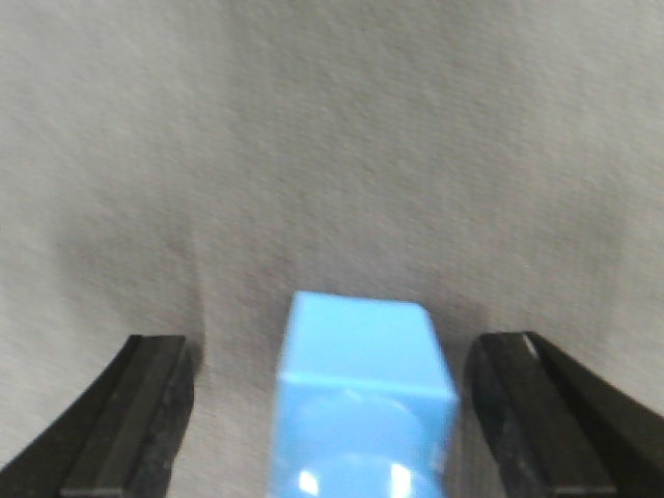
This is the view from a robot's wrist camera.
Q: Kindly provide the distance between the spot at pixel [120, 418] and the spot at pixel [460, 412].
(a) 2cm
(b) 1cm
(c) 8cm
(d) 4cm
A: c
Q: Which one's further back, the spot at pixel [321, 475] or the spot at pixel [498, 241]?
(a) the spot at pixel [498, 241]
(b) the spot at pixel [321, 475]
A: a
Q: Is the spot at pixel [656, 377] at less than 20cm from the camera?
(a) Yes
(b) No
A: a
